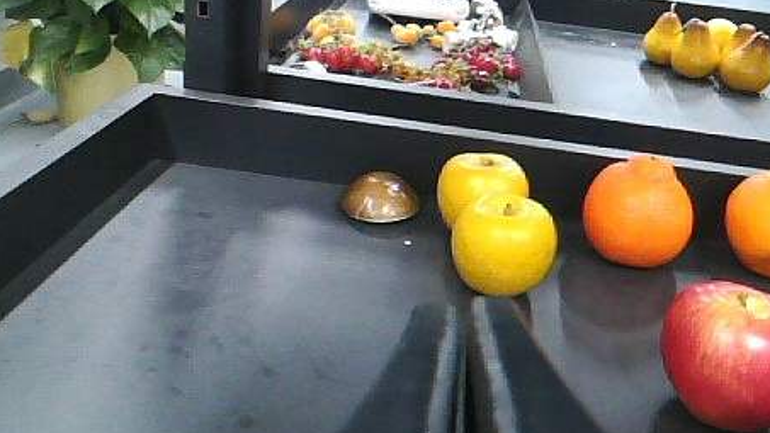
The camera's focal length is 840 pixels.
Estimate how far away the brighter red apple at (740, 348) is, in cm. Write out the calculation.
Real span: about 9.2 cm
Edges: (715, 427), (760, 291)
Apparent span = sqrt((760 - 715)^2 + (427 - 291)^2) = 143 px
Distance from the camera = focal length * real span / apparent span = 840 * 9.2 / 143 = 54.0 cm
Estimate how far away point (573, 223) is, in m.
0.831
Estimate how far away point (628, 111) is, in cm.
123.1
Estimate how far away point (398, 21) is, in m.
1.536
